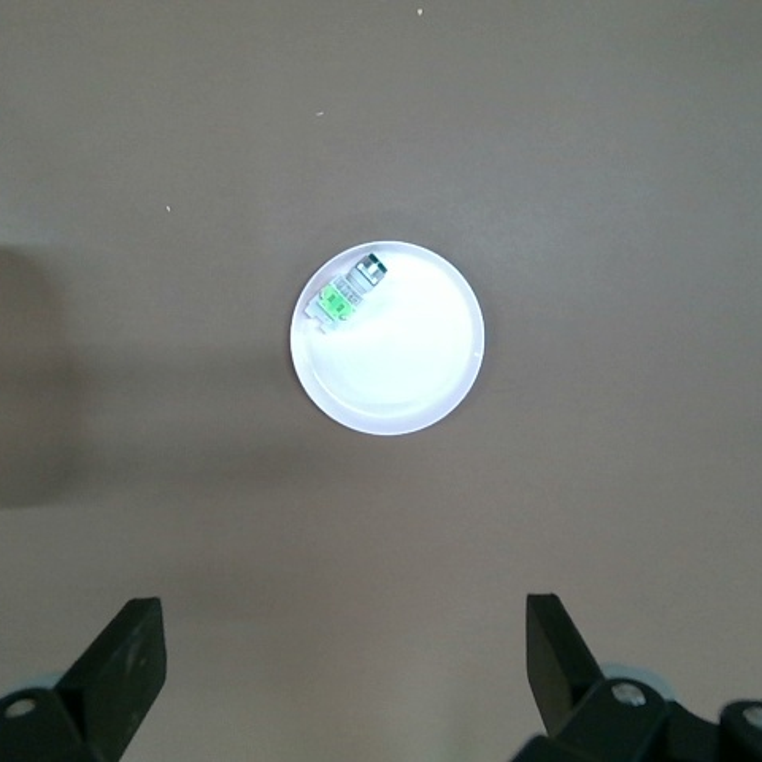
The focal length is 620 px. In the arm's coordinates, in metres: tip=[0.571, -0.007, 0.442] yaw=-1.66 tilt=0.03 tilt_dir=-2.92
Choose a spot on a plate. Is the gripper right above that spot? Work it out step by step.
Plate: pixel (388, 373)
Going straight down, the gripper lands at: (367, 381)
Error right in the image ≈ 0.020 m
Error up in the image ≈ 0.007 m
Image right, in the arm's axes = (cos(yaw), sin(yaw)) = (cos(-1.66), sin(-1.66)) = (-0.089, -0.996)
Image up, in the arm's axes = (-sin(yaw), cos(yaw)) = (0.996, -0.089)
Move = error right × image right + error up × image up = 0.020 × (-0.089, -0.996) + 0.007 × (0.996, -0.089) = (0.005, -0.021) m
Target = tip + move = (0.571, -0.007) + (0.005, -0.021) = (0.576, -0.028) m
Length of the move = √(0.005² + (-0.021)²) = 0.022 m
Lined up (within 0.02 m)? 0.022 ≥ 0.02, so no
